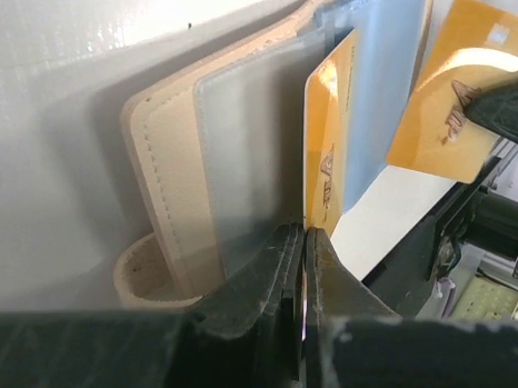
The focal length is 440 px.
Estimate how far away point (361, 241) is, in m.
0.252
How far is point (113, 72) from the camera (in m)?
0.092
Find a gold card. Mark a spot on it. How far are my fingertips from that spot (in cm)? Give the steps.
Where the fingertips would meet: pixel (307, 231), depth ≈ 15.0 cm
Gold card: pixel (487, 47), depth ≈ 20.1 cm
Ahead = object depth - fingertip depth = 20.1 - 15.0 = 5.1 cm
Right of the fingertips ≈ 8.2 cm
Down from the fingertips ≈ -8.0 cm
Straight-line distance = sqrt(ahead^2 + right^2 + down^2) = sqrt(5.1^2 + 8.2^2 + (-8.0)^2) = 12.5 cm
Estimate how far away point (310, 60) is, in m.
0.141
